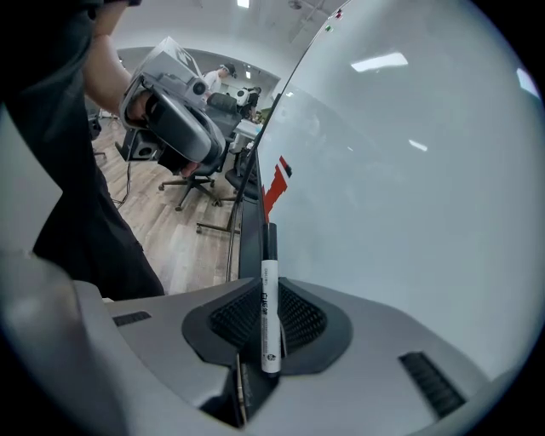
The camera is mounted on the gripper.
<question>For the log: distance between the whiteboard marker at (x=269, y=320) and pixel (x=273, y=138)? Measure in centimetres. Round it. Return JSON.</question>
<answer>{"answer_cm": 46}</answer>
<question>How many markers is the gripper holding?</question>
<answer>The gripper is holding one marker.</answer>
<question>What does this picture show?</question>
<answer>It shows a close-up fisheye view of a gripper holding a marker beside a whiteboard, with a person and office chairs on the left.</answer>
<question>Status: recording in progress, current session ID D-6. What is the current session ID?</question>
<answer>It's D-6.</answer>
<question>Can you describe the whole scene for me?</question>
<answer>A gripper holds a marker with a white barrel and a black end, next to a large glossy white board with a red mark on it. To the left, a person in dark clothes holds a grey and white handheld device. Behind them is a room with office chairs, a light wood-look floor and another person in a cap.</answer>
